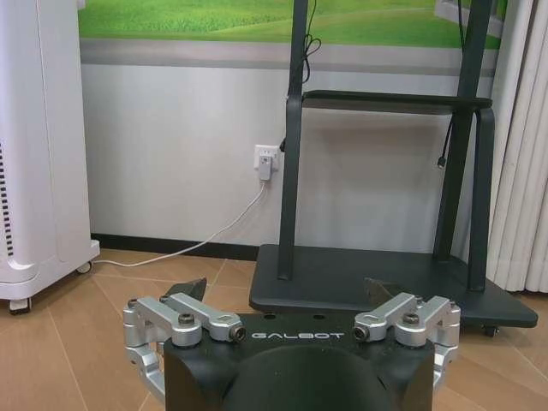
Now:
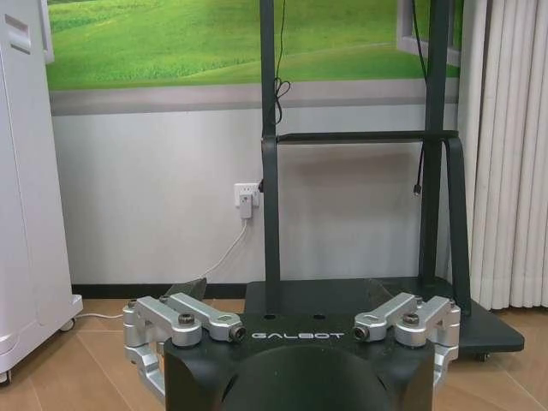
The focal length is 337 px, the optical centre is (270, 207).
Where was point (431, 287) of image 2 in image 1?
[445, 263]
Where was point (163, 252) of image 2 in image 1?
[179, 208]
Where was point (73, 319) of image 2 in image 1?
[90, 263]
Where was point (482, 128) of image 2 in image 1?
[518, 102]
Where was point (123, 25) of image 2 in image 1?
out of view
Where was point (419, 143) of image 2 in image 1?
[449, 115]
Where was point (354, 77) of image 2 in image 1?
[387, 43]
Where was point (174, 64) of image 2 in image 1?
[204, 18]
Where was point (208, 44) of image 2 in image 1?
out of view
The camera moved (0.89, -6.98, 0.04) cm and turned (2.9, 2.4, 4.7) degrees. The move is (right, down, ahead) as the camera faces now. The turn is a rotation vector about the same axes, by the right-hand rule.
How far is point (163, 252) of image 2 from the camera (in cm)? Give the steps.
In image 1: (179, 208)
Lens distortion: small
Corrected for the turn = (179, 208) rotated by (-2.9, -2.4, -4.7) degrees = (165, 233)
Shift in y = 233 − 252 = -19 px
Pixels from centre = 233 − 207 = 26 px
Depth = (focal length × move down − pixels from centre × move ahead) ÷ shift = (337 × (-6.98) − 26 × 0.04) ÷ (-19) = (-2352.26 − 1.04) ÷ (-19) = -2353.3 ÷ (-19) = 123.9 cm
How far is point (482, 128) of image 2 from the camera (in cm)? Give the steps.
In image 1: (518, 102)
Lens distortion: small
Corrected for the turn = (518, 102) rotated by (-2.9, -2.4, -4.7) degrees = (485, 105)
Shift in y = 105 − 128 = -23 px
Pixels from centre = 105 − 207 = -102 px
Depth = (focal length × move down − pixels from centre × move ahead) ÷ shift = (337 × (-6.98) − (-102) × 0.04) ÷ (-23) = (-2352.26 − (-4.08)) ÷ (-23) = -2348.18 ÷ (-23) = 102.1 cm
